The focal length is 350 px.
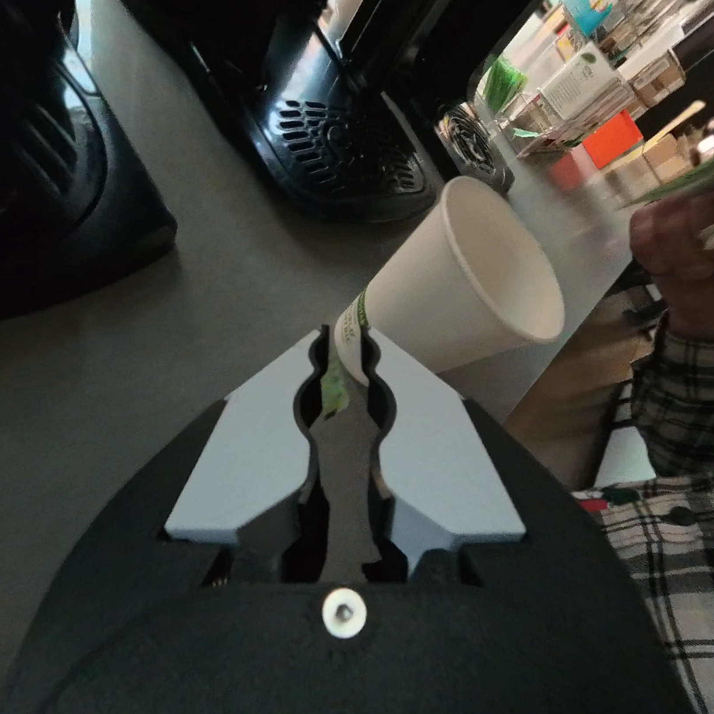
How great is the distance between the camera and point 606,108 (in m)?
0.751

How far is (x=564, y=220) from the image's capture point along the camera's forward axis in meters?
0.664

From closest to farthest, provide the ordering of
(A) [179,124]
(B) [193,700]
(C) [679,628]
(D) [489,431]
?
1. (B) [193,700]
2. (D) [489,431]
3. (C) [679,628]
4. (A) [179,124]

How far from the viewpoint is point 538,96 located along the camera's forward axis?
0.641 metres

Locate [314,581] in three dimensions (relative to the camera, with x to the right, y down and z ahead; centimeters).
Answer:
(-2.1, 10.7, 16.3)

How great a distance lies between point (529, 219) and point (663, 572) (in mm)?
490

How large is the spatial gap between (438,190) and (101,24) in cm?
30.9

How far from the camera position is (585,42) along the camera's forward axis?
1.960 ft

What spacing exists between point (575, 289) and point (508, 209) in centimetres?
44.3

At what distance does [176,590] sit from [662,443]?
17.07 inches

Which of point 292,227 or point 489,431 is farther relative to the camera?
point 292,227

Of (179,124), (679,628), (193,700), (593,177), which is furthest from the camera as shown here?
(593,177)

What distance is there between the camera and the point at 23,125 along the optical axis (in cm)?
14.9

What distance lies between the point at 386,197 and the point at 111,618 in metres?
0.304

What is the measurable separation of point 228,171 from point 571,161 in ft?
3.159

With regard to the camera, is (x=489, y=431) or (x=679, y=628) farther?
(x=679, y=628)

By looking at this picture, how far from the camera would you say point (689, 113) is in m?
2.227

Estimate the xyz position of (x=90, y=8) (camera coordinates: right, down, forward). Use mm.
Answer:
(-162, -210, 216)

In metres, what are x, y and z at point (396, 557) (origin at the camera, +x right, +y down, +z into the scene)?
(0.021, 0.109, 0.188)

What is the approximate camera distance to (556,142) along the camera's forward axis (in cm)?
74.5

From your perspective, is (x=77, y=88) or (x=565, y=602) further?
(x=77, y=88)

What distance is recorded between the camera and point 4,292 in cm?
12.6

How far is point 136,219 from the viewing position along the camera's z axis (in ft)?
0.539
